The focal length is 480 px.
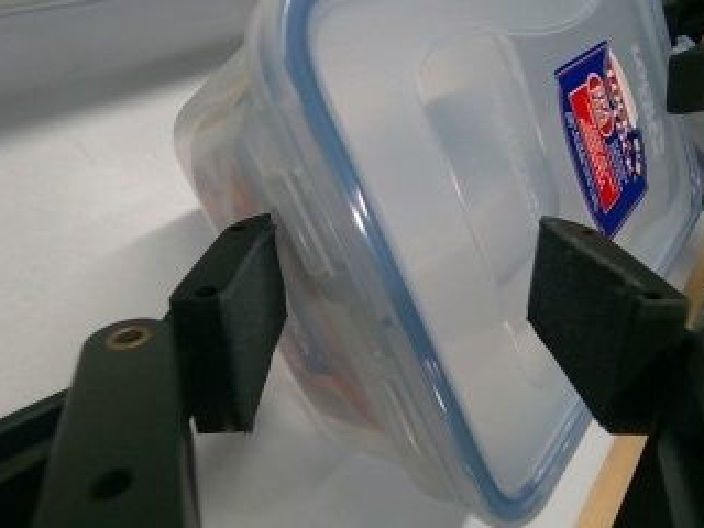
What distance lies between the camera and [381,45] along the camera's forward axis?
0.099m

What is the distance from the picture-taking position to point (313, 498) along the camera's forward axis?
0.143 m

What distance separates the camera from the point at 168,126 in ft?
0.566

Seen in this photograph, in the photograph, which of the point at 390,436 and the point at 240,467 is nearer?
the point at 390,436

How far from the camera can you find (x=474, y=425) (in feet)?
0.345

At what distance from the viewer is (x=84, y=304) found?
0.138 m

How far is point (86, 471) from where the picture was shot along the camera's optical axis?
0.050m

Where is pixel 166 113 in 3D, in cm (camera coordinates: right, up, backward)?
(-6.6, 5.4, -17.4)

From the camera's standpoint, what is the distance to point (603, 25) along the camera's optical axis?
16.8 cm

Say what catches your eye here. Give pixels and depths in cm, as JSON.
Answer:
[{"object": "container", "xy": [460, 166], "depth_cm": 11.2}]

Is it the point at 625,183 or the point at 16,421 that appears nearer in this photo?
the point at 16,421

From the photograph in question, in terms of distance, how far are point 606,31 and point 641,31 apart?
0.029m

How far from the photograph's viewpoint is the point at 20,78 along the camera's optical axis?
0.512 ft

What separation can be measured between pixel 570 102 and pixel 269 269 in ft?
0.387

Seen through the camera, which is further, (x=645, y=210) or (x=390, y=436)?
(x=645, y=210)

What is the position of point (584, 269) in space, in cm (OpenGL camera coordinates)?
(4.2, -0.1, -8.4)

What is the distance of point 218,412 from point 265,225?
0.122 ft

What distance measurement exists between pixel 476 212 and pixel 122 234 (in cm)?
10.7
